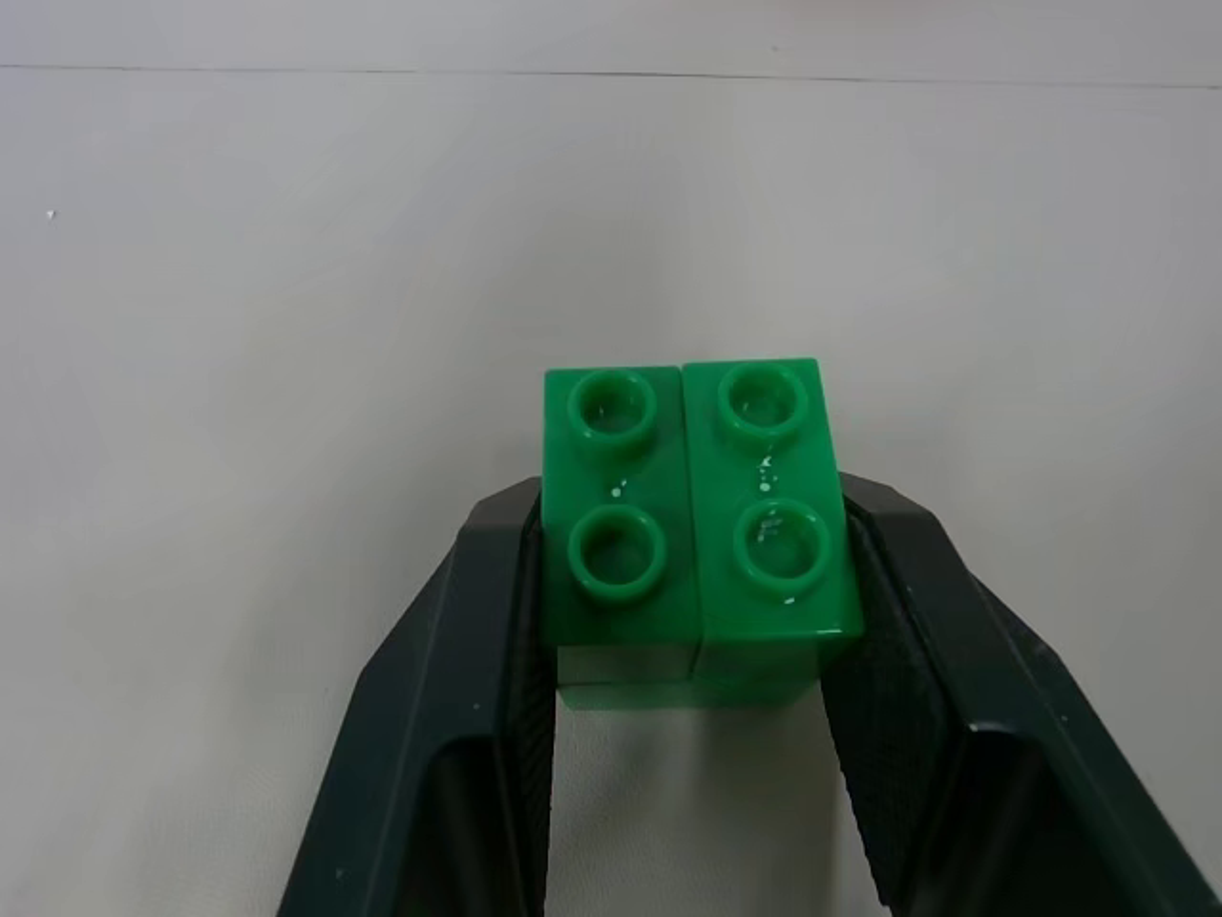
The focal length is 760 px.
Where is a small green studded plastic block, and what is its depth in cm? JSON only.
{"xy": [621, 606], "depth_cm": 7.5}
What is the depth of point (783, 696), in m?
0.09
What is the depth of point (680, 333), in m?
0.13
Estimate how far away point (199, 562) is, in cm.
10.9
